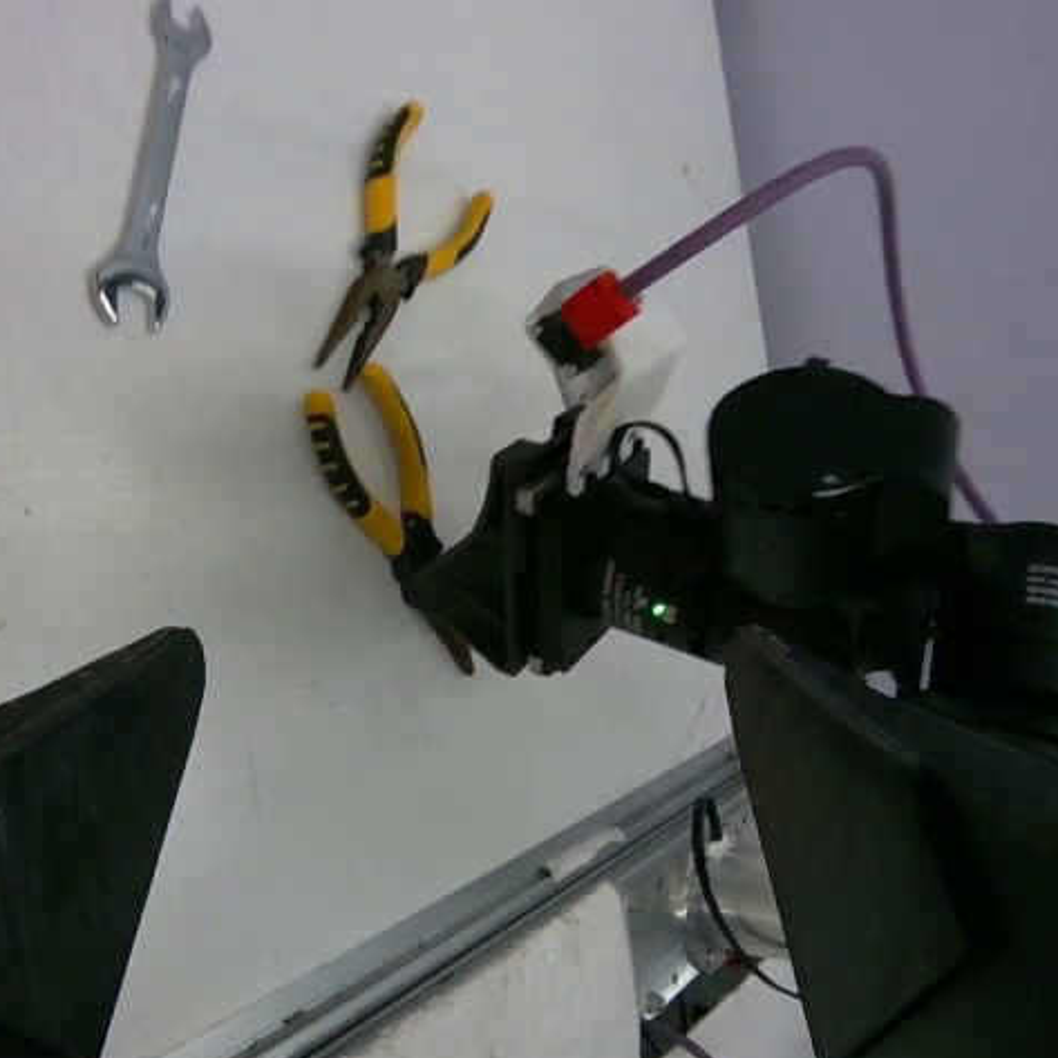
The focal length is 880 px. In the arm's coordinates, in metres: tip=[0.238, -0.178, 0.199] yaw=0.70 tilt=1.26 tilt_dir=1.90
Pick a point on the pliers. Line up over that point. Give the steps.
Pliers: pixel (388, 280)
Spot straight below the gripper: (7, 687)
Offset right in the picture ≈ 0.148 m
Offset up in the picture ≈ 0.200 m
Picture right, in the arm's axes = (cos(yaw), sin(yaw)) = (cos(0.70), sin(0.70)) = (0.765, 0.644)
Picture up, in the arm's axes = (-sin(yaw), cos(yaw)) = (-0.644, 0.765)
Move = offset right · picture right + offset up · picture up = 0.148 · (0.765, 0.644) + 0.200 · (-0.644, 0.765) = (-0.016, 0.248) m
New position = tip + move = (0.238, -0.178) + (-0.016, 0.248) = (0.222, 0.070) m
Distance to move = √((-0.016)² + 0.248²) = 0.249 m
Lined up to begin with (within 0.02 m)? 0.249 ≥ 0.02, so no
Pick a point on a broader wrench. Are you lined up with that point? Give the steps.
Broader wrench: pixel (128, 267)
Spot straight below the gripper: (7, 687)
Offset right in the picture ≈ 0.024 m
Offset up in the picture ≈ 0.159 m
Picture right, in the arm's axes = (cos(yaw), sin(yaw)) = (cos(0.70), sin(0.70)) = (0.765, 0.644)
Picture up, in the arm's axes = (-sin(yaw), cos(yaw)) = (-0.644, 0.765)
Move = offset right · picture right + offset up · picture up = 0.024 · (0.765, 0.644) + 0.159 · (-0.644, 0.765) = (-0.084, 0.137) m
New position = tip + move = (0.238, -0.178) + (-0.084, 0.137) = (0.154, -0.041) m
Distance to move = √((-0.084)² + 0.137²) = 0.161 m
Lined up (within 0.02 m)? 0.161 ≥ 0.02, so no
